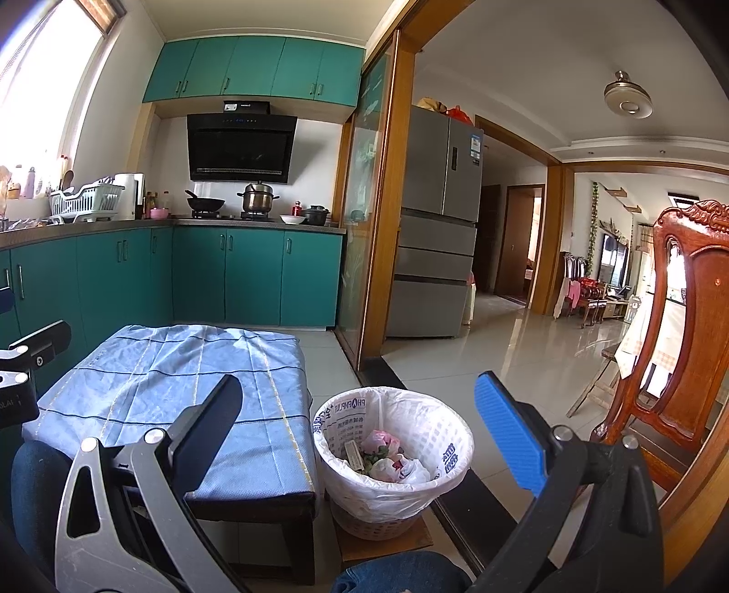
Query: Which has the lower depth value, the table near (x=182, y=388) or the spot at (x=408, y=260)?
Result: table near (x=182, y=388)
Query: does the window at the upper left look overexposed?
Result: yes, it's blown out white
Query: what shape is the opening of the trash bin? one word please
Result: round
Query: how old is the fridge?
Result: can't tell from a photo
Query: Give an estimate of the distance between the table near (x=182, y=388) and the spot at (x=129, y=301). In feet, please. Number only.
Result: 3.5
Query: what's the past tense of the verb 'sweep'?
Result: it's 'swept'
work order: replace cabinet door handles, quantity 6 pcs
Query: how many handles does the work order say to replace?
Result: the work order says to replace 6 pcs.
